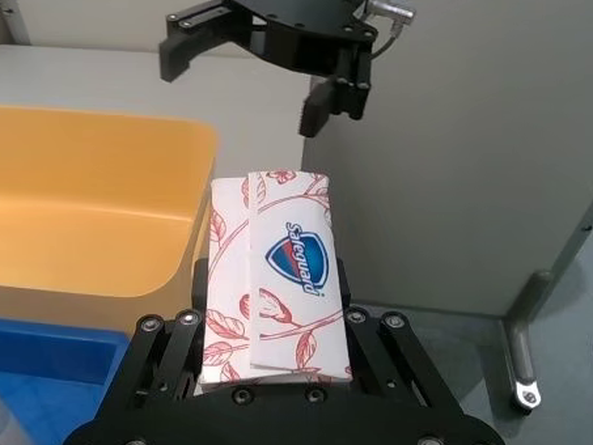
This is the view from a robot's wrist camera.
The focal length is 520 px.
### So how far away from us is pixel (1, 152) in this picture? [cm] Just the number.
46.5

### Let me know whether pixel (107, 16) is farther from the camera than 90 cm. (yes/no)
no

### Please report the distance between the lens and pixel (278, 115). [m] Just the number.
0.670

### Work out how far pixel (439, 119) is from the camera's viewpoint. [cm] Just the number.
82.3

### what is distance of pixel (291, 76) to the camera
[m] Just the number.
0.740

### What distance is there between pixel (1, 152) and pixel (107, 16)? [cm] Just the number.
34.0

